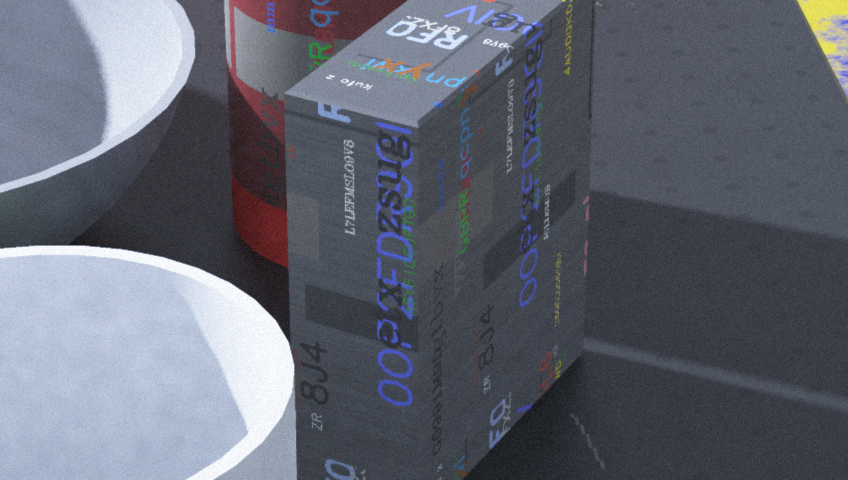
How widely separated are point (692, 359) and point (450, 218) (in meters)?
0.099

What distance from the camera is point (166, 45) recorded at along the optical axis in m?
0.637

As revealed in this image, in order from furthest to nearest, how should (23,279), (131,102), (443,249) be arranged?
1. (131,102)
2. (443,249)
3. (23,279)

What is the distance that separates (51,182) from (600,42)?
0.696 ft

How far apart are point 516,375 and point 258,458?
0.490ft

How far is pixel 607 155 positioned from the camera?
2.226 ft

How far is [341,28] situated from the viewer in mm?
594

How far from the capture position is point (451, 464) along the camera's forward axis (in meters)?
0.547

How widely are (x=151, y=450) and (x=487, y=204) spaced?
86 mm

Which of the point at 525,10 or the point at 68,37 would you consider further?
the point at 68,37

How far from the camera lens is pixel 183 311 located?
1.549 feet

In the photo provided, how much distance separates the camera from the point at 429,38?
0.527 m

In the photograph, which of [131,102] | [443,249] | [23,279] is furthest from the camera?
[131,102]

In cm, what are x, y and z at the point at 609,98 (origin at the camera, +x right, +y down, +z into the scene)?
(4.8, -3.7, 70.6)

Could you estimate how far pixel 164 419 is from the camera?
0.486 meters

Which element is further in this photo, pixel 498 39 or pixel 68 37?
pixel 68 37

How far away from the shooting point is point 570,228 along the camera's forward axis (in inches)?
22.55

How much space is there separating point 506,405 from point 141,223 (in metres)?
0.124

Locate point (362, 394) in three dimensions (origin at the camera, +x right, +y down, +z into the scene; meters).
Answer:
(-0.012, 0.030, 0.532)

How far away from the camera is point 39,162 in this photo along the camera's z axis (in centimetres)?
66.0

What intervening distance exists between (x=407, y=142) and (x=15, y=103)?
0.656 ft

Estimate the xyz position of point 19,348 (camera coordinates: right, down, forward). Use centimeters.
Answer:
(-7.2, 1.9, 48.3)

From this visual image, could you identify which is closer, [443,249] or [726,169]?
[443,249]
